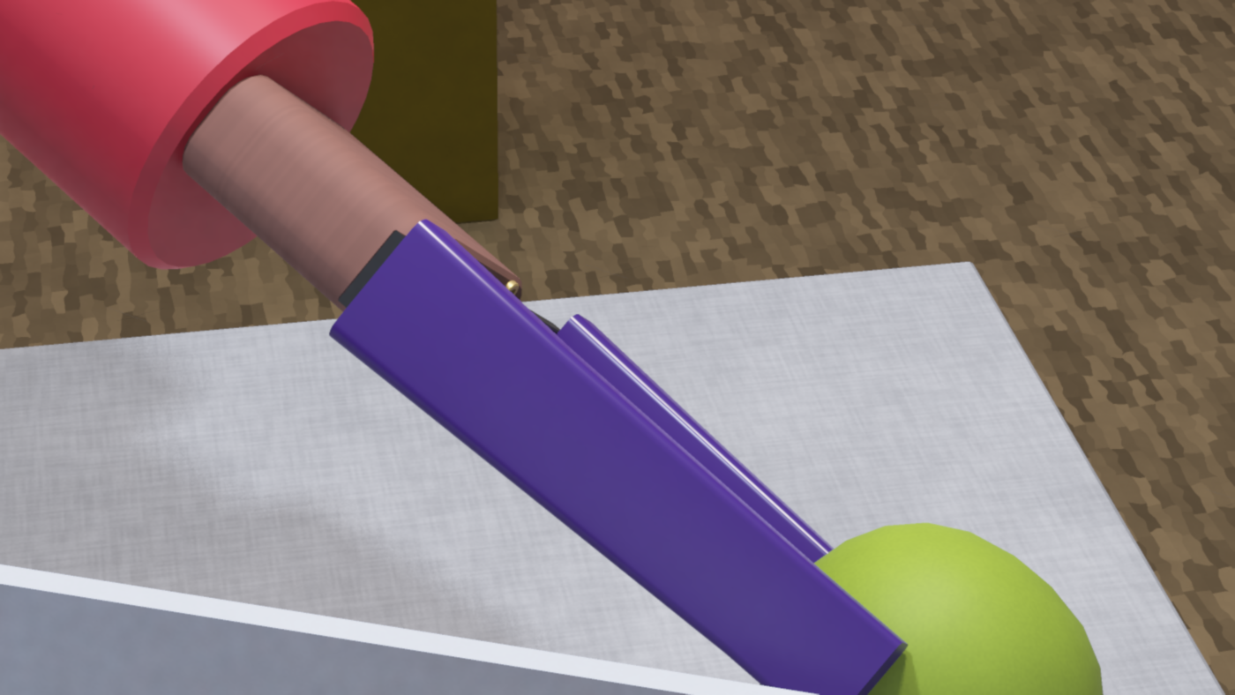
**Question:** Give the depth of the point at <662, 409> relative to the camera.
**Answer:** 63cm

**Question:** Distance of the point at <1226, 376> from the lens?
**Answer:** 218cm

**Question:** Please compute the straight-line distance between the point at <669, 244> and the point at <1148, 451>.
**Answer:** 46cm

